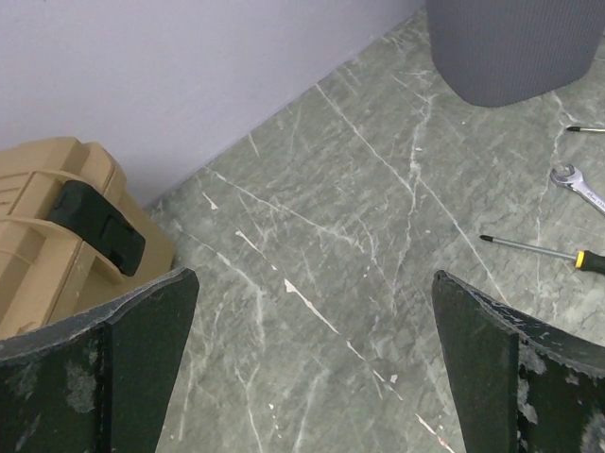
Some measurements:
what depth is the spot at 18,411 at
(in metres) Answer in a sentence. The spot at 18,411 has a depth from the camera of 0.068 m.
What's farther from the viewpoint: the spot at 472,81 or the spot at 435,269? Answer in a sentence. Seen from the camera, of the spot at 472,81 and the spot at 435,269 the further one is the spot at 472,81.
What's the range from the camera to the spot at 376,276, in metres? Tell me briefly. The spot at 376,276 sits 0.468 m from the camera.
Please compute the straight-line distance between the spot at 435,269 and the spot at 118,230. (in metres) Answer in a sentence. In the real scene, the spot at 435,269 and the spot at 118,230 are separated by 0.340 m, point to point.
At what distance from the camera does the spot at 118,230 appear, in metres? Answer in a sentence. The distance between the lens and the spot at 118,230 is 0.426 m.
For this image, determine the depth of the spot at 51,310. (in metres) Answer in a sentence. From where the picture was taken, the spot at 51,310 is about 0.342 m away.
